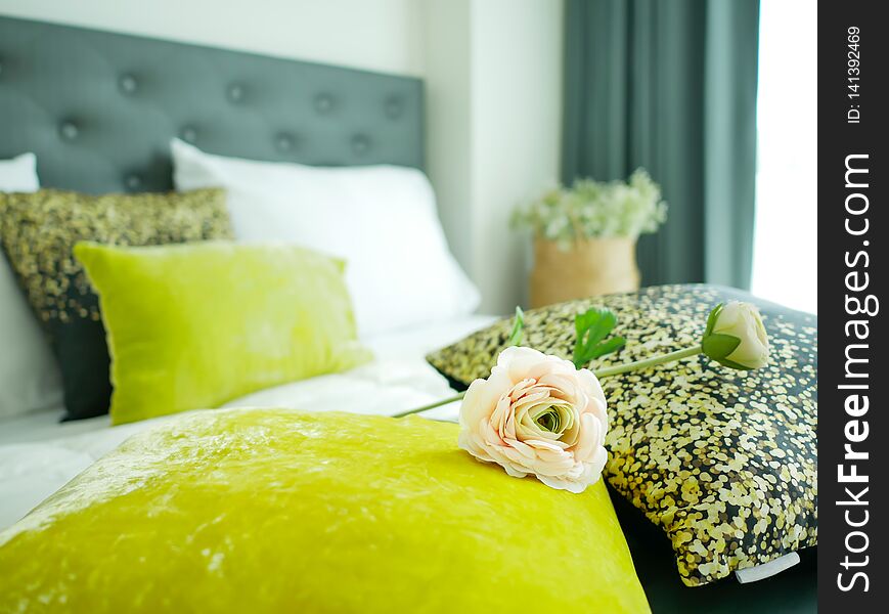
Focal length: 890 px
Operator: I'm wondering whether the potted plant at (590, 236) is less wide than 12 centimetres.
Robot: nope
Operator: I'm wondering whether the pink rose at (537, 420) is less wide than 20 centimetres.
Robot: yep
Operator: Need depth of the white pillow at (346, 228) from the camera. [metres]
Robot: approx. 1.302 metres
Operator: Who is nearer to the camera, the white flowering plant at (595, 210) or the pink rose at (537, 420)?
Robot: the pink rose
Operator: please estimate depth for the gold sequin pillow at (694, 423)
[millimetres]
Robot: approx. 638 millimetres
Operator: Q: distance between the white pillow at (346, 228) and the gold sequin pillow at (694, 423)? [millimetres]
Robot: approx. 765 millimetres
